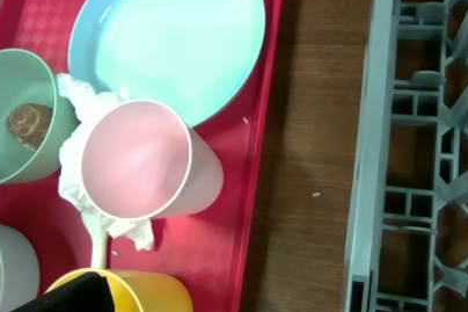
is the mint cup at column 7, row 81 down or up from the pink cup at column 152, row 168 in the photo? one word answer Up
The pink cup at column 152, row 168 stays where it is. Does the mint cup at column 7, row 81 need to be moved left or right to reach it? Right
